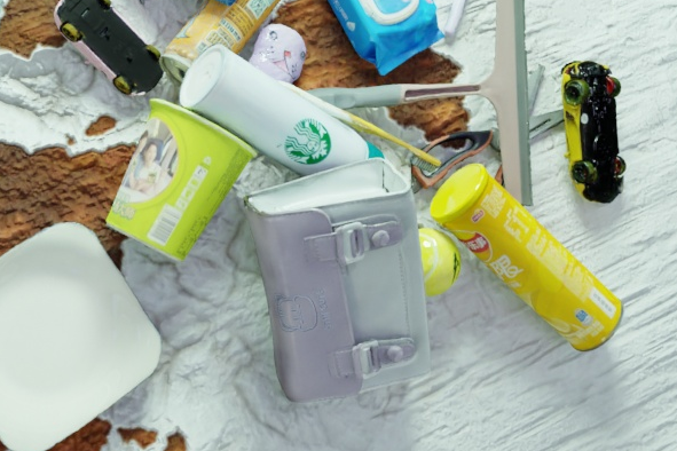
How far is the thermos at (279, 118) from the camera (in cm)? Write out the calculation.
Edge pixels: (194, 62), (361, 162)
Actual size across the view ≈ 18.3 cm
Apparent size = √((361 - 194)² + (162 - 62)²) = 195 px
Focal length ≈ 1050 px
Depth = focal length × actual size / apparent size = 1050 × 18.3 / 195 = 98.5 cm
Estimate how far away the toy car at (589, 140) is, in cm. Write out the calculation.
Edge pixels: (589, 61), (598, 202)
Actual size across the view ≈ 15.2 cm
Apparent size = √((598 - 589)² + (202 - 61)²) = 141 px
Depth = focal length × actual size / apparent size = 1050 × 15.2 / 141 = 113.2 cm
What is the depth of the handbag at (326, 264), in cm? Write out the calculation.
Edge pixels: (325, 170), (367, 390)
Actual size across the view ≈ 20.4 cm
Apparent size = √((367 - 325)² + (390 - 170)²) = 224 px
Depth = focal length × actual size / apparent size = 1050 × 20.4 / 224 = 95.6 cm
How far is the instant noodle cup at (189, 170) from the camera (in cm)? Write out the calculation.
Edge pixels: (208, 119), (144, 245)
Actual size across the view ≈ 13.0 cm
Apparent size = √((208 - 144)² + (245 - 119)²) = 141 px
Depth = focal length × actual size / apparent size = 1050 × 13.0 / 141 = 96.8 cm
